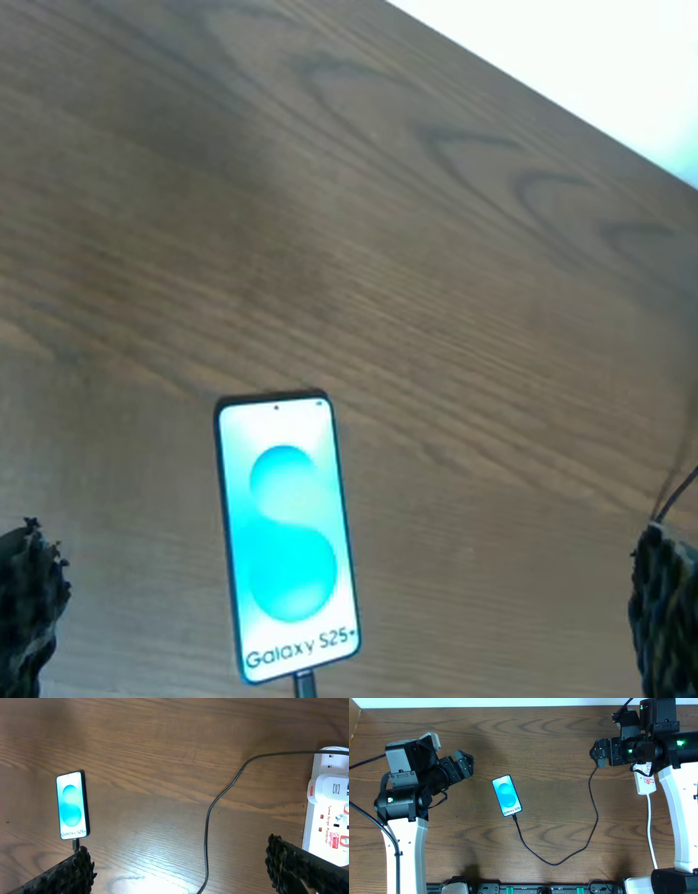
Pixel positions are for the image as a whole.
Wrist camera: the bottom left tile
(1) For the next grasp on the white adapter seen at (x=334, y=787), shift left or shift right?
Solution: right
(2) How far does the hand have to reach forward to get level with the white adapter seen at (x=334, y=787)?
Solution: approximately 183mm
